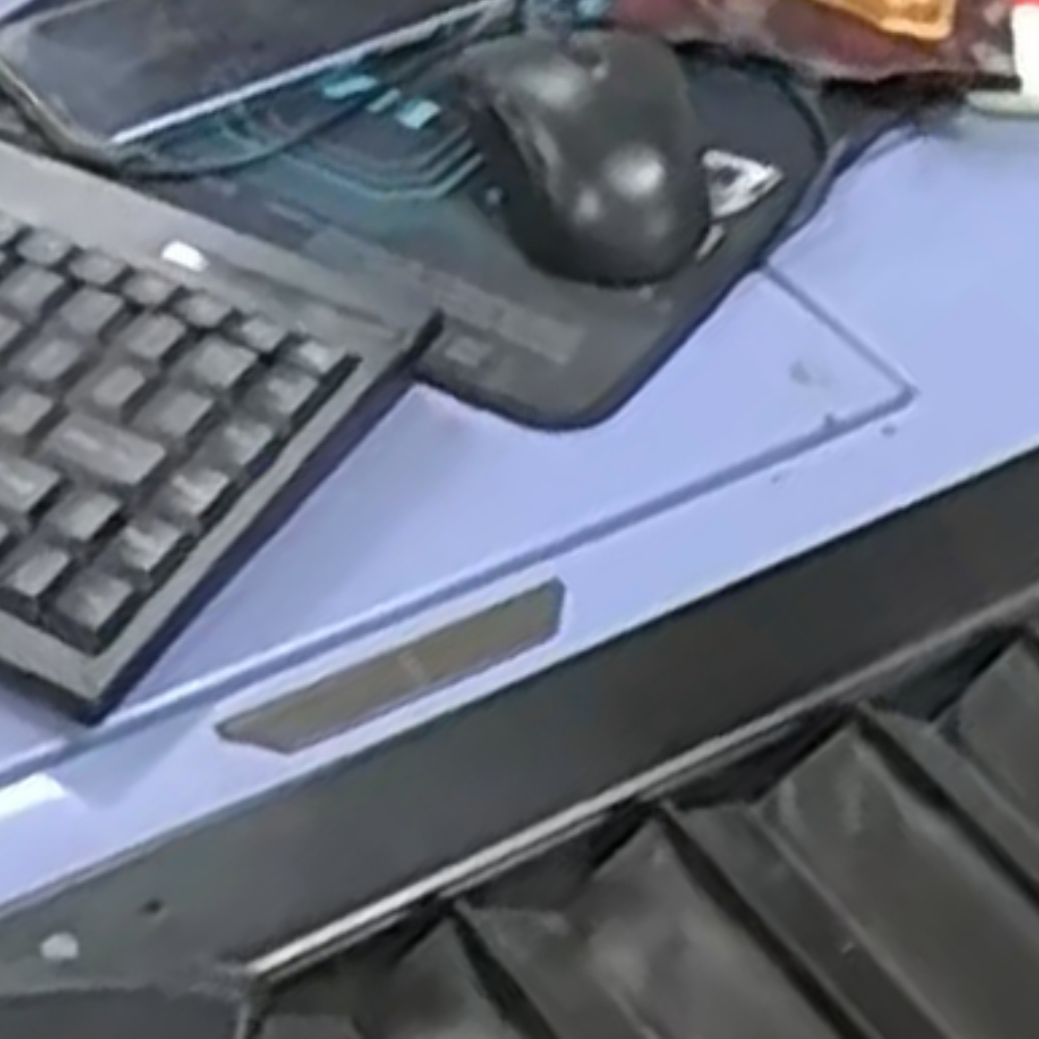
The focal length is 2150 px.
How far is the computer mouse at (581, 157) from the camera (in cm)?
60.4
